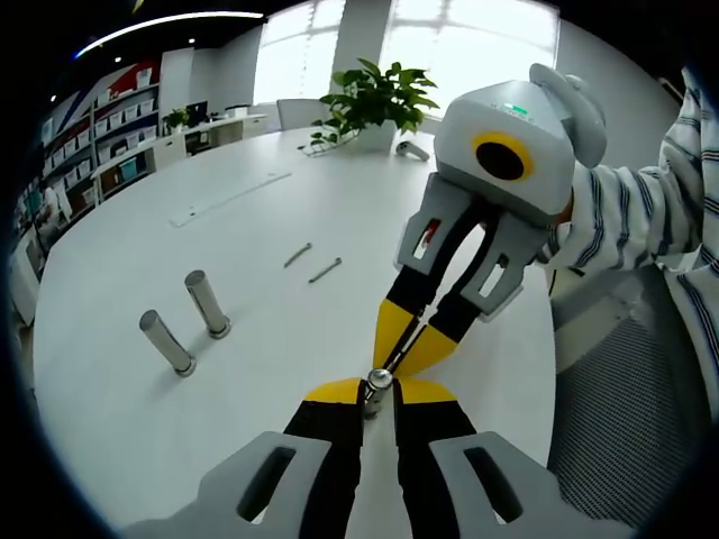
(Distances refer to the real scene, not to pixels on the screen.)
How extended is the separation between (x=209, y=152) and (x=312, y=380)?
0.997 metres

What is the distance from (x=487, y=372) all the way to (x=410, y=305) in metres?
0.130

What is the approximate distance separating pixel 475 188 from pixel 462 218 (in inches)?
0.81

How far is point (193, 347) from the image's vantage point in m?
0.164

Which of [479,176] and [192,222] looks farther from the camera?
[192,222]

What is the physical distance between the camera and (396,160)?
72.3cm

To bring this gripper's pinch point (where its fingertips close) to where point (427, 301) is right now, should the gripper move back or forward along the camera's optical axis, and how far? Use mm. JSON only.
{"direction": "forward", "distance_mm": 20}

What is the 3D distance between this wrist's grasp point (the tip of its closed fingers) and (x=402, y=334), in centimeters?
3.3

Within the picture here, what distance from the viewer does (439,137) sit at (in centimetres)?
10.2

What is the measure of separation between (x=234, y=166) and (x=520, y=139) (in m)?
0.701

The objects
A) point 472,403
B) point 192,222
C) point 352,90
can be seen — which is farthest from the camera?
point 352,90

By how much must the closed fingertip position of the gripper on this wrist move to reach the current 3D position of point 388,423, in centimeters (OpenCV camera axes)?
(0.6, 5.2, 3.7)

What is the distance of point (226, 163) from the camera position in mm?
562

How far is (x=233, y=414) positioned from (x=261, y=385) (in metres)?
0.035

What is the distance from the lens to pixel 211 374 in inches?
5.99

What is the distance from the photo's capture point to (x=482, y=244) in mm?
132

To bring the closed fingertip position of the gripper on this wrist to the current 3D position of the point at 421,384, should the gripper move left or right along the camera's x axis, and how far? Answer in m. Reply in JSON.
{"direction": "right", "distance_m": 0.018}

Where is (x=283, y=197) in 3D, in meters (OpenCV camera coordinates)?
(-0.171, -0.146, 0.403)

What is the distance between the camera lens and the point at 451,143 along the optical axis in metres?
0.098

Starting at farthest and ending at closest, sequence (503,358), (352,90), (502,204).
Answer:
(352,90), (503,358), (502,204)

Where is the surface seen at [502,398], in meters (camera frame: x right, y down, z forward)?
(0.116, 0.112, 0.174)

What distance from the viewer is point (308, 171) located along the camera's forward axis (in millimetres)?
530

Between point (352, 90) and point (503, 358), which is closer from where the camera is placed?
point (503, 358)

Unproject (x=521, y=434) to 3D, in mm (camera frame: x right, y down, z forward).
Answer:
(130, 140, 146)

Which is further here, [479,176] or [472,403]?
[472,403]

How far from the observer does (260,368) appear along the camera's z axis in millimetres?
168

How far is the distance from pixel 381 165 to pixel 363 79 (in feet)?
1.156
